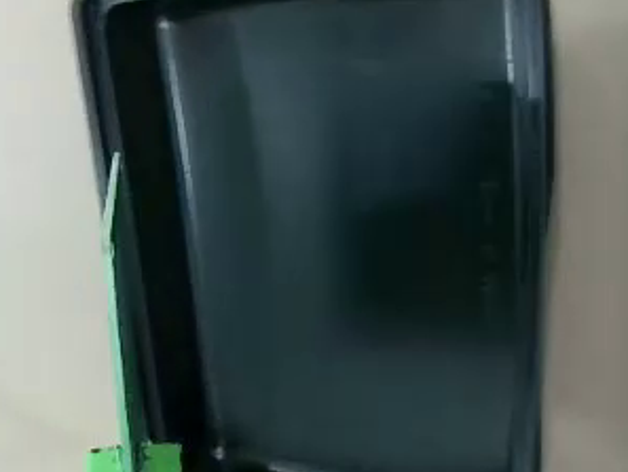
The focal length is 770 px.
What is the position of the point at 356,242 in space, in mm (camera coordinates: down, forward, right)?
(2, 237, 13)

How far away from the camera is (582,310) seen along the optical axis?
8.36 inches

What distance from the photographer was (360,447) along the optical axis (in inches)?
10.06

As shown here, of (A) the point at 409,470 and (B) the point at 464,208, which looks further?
(A) the point at 409,470

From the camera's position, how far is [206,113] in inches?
9.70

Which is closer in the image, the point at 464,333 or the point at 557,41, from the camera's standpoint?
the point at 557,41

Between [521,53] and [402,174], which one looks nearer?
[521,53]

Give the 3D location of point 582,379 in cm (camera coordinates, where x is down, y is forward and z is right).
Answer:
(4.1, 21.7, 8.1)

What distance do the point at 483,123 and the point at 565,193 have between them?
30 mm

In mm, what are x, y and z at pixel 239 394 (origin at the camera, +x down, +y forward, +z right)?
(57, 271, -26)

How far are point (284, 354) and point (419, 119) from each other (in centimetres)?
9.4

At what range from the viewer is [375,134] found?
22.4 centimetres

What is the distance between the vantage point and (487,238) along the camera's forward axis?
218 millimetres

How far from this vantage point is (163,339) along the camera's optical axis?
254 mm

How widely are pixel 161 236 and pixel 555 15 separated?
0.141m

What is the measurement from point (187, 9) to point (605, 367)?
0.543 feet

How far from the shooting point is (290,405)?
0.862ft

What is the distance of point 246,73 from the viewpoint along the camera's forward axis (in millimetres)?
236

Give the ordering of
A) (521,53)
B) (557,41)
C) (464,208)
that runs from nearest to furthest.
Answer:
(521,53) → (557,41) → (464,208)

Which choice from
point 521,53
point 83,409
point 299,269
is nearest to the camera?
point 521,53

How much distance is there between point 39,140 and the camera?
28.5cm

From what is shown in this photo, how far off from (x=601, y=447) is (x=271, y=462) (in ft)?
0.393

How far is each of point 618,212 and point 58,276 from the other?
21.4 cm
